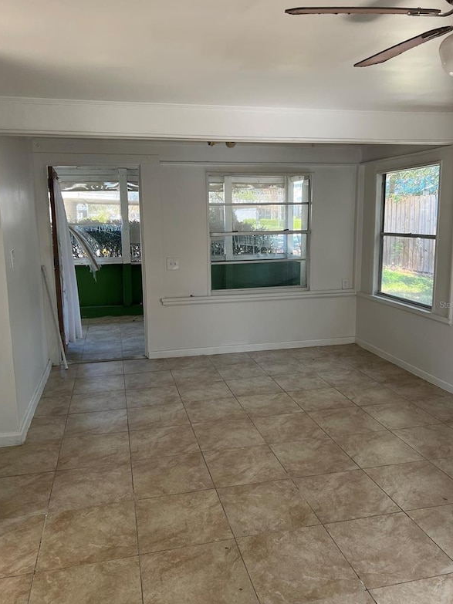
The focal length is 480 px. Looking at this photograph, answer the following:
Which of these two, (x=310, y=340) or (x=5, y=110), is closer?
(x=5, y=110)

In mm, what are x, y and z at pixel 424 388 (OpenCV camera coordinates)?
(1787, 779, 4306)

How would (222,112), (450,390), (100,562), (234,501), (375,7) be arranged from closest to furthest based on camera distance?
(375,7) → (100,562) → (234,501) → (222,112) → (450,390)

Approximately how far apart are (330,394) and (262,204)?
7.72 ft

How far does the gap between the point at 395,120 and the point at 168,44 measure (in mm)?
2109

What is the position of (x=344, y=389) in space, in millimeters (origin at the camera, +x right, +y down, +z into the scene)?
(1066, 794, 4321)

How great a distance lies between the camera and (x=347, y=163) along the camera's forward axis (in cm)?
547

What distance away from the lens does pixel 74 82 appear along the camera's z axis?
2.67 m

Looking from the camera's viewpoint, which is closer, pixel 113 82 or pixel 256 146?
pixel 113 82

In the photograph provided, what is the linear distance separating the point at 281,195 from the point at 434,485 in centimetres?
361

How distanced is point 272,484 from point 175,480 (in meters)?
0.58

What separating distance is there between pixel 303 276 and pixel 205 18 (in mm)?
4084

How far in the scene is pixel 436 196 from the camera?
171 inches

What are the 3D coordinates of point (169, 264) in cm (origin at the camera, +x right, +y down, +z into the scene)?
(-62, -40, 524)

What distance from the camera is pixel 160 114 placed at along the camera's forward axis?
321cm

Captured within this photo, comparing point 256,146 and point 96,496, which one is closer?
point 96,496

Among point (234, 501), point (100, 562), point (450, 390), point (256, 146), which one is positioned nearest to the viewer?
point (100, 562)

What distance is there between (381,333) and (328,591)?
357 centimetres

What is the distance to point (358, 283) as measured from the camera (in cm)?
570

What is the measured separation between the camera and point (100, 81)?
2656mm

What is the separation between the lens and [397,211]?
4.94 meters

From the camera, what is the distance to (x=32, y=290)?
439 cm

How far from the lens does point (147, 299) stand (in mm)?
5256
